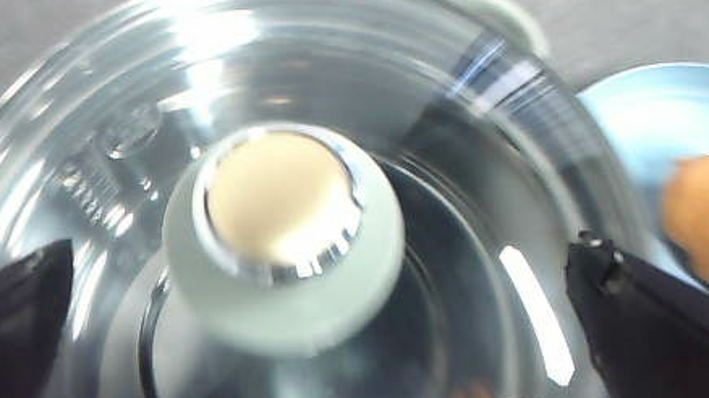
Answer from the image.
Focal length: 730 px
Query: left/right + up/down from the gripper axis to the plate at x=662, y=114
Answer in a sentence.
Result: The gripper should go 19.6 centimetres to the right and 8.0 centimetres down.
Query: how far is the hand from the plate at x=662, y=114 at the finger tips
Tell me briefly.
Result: The fingertips are 35.6 centimetres from the plate at x=662, y=114.
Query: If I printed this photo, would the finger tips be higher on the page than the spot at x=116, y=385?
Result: Yes.
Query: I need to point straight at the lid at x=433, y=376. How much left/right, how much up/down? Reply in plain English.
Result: Needs 4.5 centimetres to the right and 13.6 centimetres down to point at the lid at x=433, y=376.
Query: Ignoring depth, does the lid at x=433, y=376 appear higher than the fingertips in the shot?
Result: No.
